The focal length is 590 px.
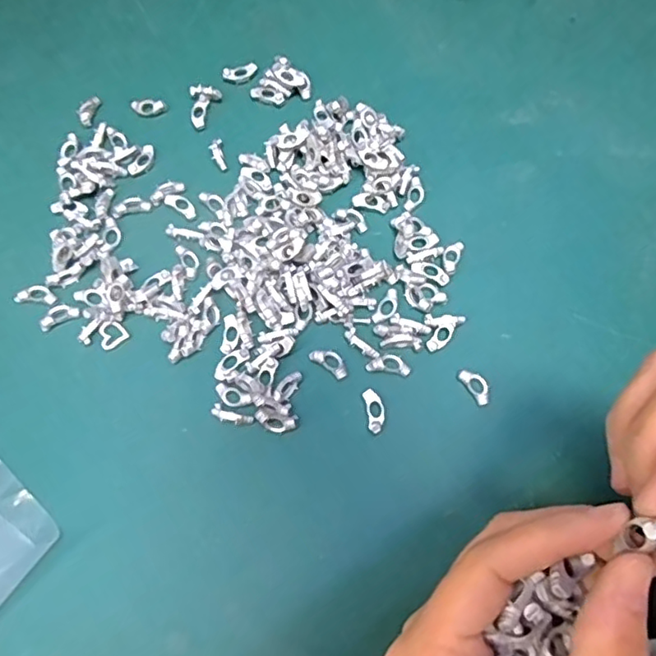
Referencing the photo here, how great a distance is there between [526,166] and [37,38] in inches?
12.46

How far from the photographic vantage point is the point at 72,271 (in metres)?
0.32

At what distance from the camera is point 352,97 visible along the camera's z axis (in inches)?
14.24

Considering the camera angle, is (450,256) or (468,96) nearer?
(450,256)

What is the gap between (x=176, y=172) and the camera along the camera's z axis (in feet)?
1.14

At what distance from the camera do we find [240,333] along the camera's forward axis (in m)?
0.31

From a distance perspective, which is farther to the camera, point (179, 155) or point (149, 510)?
point (179, 155)

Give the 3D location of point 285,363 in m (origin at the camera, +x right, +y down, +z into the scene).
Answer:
(-0.022, 0.018, 0.304)

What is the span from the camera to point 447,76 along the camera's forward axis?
37.3cm

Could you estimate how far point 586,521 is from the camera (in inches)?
6.37

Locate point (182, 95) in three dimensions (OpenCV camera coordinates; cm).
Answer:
(-8.8, -14.1, 36.3)

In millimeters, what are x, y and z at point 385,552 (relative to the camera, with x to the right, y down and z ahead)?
(28, 107, 282)

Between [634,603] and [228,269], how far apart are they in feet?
0.77

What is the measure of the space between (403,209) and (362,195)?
0.079 ft

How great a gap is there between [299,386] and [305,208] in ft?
0.33

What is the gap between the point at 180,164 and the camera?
348mm

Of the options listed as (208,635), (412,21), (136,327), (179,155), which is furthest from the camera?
(412,21)

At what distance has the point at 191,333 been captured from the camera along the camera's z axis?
309 mm

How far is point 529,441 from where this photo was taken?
0.947 ft

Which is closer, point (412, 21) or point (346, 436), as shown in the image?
point (346, 436)

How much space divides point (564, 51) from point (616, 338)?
7.56 inches

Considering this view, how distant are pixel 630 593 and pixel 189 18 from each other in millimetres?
394

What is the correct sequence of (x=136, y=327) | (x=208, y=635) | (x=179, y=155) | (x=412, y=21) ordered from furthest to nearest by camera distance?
(x=412, y=21), (x=179, y=155), (x=136, y=327), (x=208, y=635)
